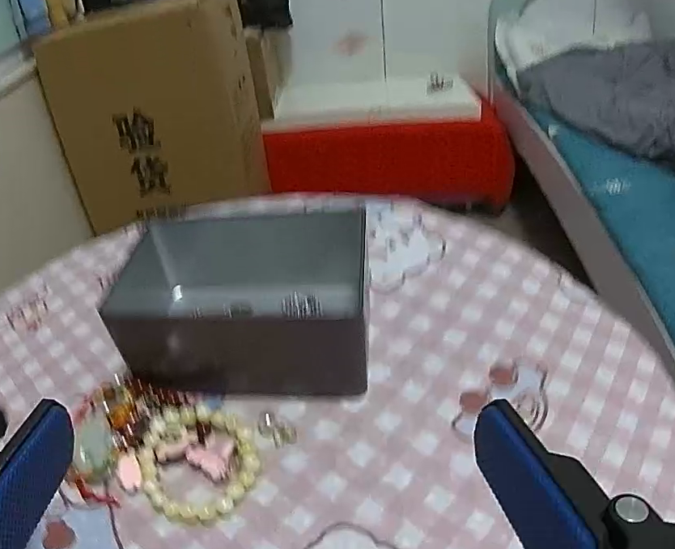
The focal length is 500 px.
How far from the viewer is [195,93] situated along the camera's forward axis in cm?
101.3

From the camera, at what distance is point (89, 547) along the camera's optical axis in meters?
0.207

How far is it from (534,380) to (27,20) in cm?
134.0

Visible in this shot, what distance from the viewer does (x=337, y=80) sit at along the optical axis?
169.3cm

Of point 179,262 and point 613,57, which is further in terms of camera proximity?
point 613,57

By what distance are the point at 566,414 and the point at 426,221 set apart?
7.65 inches

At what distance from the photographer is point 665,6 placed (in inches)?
54.81

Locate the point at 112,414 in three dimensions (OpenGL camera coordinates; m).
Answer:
(-0.131, -0.084, -0.267)

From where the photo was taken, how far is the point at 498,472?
9.9 centimetres

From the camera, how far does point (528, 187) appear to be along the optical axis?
1720 mm

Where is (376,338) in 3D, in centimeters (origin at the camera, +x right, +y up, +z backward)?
(2.5, -4.0, -31.4)

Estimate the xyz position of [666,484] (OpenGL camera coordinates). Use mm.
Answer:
(182, -112, -210)

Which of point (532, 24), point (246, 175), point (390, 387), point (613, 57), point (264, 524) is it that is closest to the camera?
point (264, 524)

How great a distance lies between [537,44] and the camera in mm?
1437

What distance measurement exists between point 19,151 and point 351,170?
3.109ft

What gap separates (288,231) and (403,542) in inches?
7.87

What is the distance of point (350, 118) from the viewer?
1.463m

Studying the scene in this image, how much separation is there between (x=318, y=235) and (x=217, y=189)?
0.919 m

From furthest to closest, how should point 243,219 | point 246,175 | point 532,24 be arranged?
point 532,24 → point 246,175 → point 243,219

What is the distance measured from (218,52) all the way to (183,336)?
0.902 metres

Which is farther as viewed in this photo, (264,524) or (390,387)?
(390,387)

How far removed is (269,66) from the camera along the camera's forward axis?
56.72 inches

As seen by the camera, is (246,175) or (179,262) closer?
(179,262)
